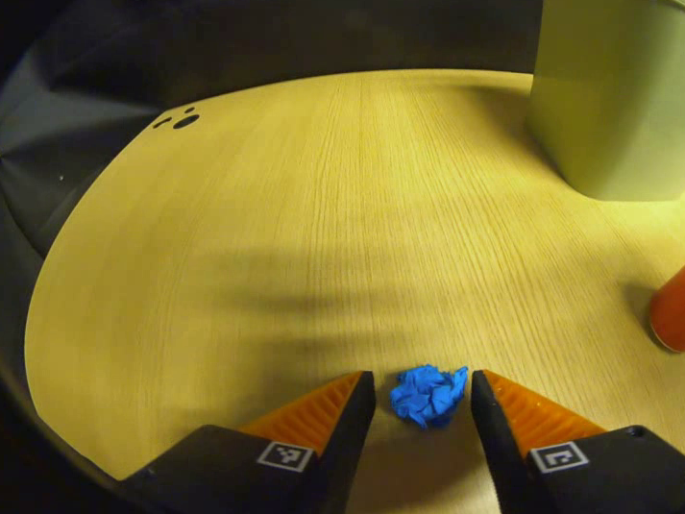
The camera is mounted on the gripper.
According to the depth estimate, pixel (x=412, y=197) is 23 centimetres from the camera.
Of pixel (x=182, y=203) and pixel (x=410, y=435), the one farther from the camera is pixel (x=182, y=203).
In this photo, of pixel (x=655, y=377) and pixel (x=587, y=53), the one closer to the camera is pixel (x=655, y=377).
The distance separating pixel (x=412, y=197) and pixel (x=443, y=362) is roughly 15 centimetres.
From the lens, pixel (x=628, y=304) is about 14 centimetres away.
